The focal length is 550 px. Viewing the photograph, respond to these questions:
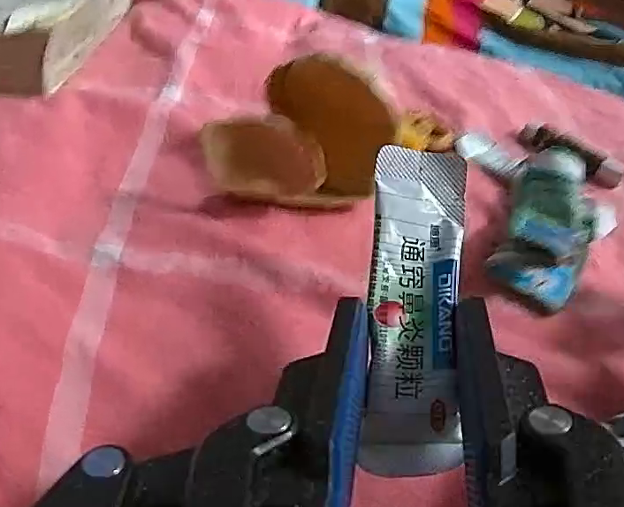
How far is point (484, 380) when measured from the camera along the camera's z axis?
0.09m

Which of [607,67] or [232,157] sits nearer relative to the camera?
[232,157]

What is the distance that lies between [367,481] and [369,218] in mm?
95

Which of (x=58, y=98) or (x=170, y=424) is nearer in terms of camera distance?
(x=170, y=424)

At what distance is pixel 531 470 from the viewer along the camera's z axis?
0.232 feet

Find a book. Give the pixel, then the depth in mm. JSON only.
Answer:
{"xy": [28, 27], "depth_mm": 205}

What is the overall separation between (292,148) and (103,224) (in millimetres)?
68

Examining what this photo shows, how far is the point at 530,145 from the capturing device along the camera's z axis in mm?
248

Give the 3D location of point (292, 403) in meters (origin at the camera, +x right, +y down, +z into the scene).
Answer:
(-0.004, 0.025, 0.090)

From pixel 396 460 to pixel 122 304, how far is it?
0.09 meters

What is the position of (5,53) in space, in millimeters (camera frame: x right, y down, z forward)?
(-144, -84, 209)

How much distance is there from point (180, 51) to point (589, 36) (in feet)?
2.00

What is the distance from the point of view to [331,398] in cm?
8.6

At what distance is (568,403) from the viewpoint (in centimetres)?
14.2

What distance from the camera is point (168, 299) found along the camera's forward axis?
15.6 centimetres

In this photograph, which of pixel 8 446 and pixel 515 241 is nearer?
pixel 8 446

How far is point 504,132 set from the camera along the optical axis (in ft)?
0.83

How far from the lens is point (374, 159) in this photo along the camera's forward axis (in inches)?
7.14

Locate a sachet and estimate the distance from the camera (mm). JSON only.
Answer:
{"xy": [416, 264], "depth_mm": 121}
